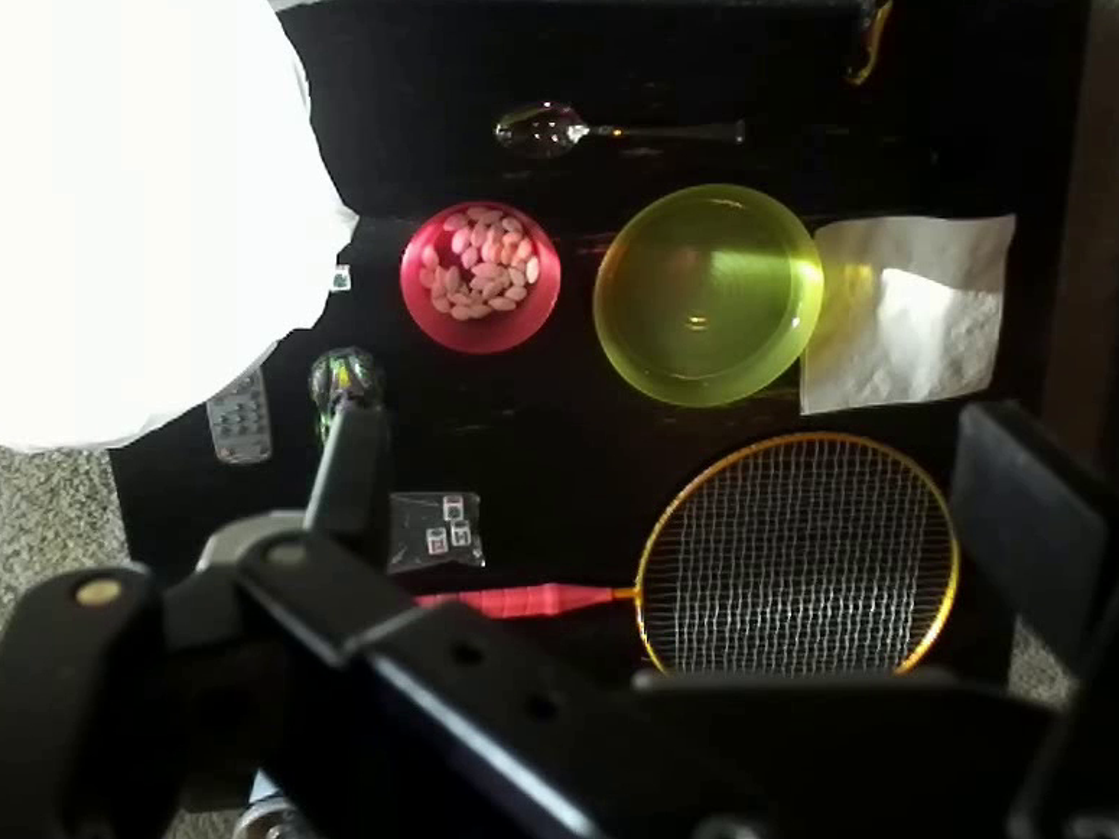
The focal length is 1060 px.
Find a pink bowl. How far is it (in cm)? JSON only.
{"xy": [474, 342], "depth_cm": 84.4}
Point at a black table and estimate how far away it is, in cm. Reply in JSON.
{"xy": [527, 420], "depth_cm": 89.2}
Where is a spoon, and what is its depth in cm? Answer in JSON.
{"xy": [621, 130], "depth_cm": 81.5}
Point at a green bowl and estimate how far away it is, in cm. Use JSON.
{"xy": [699, 298], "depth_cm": 85.7}
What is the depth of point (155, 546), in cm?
89.3
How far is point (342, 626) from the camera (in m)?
0.102
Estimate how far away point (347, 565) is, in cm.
11.6
